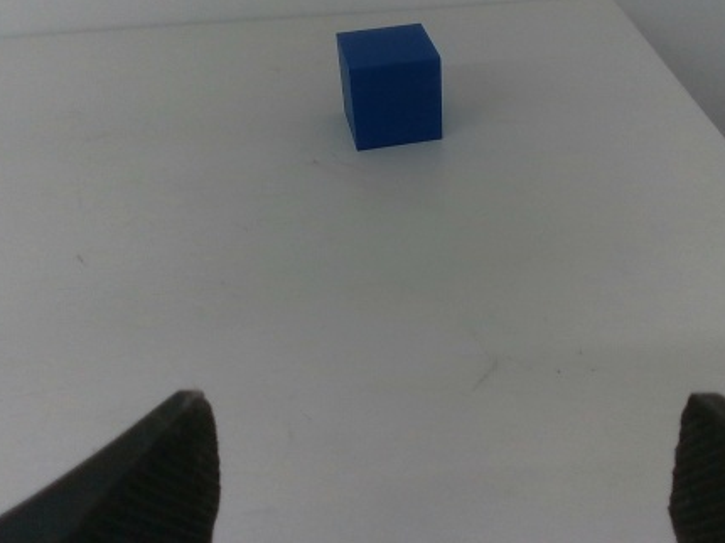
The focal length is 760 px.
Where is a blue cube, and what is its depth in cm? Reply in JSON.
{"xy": [392, 63], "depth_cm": 41.8}
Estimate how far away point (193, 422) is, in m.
0.105
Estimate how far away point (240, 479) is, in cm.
26.8
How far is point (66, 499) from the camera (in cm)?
8.3
